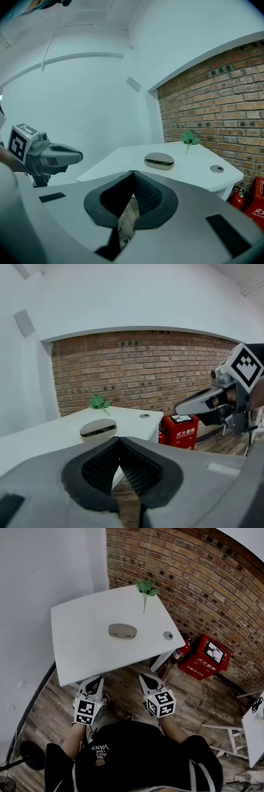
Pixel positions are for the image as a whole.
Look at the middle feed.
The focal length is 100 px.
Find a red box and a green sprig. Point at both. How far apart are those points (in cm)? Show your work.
Red box: at (178, 430), depth ≈ 83.7 cm
Green sprig: at (100, 401), depth ≈ 81.1 cm
Offset across the image ≈ 78.8 cm
Depth offset = 83.7 − 81.1 = 2.6 cm
Straight-line distance = √(offset across the image² + depth offset²) = √(78.8² + 2.6²) = 78.8 cm
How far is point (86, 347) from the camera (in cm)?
90.6
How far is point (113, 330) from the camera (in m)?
0.836
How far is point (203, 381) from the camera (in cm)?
102.1
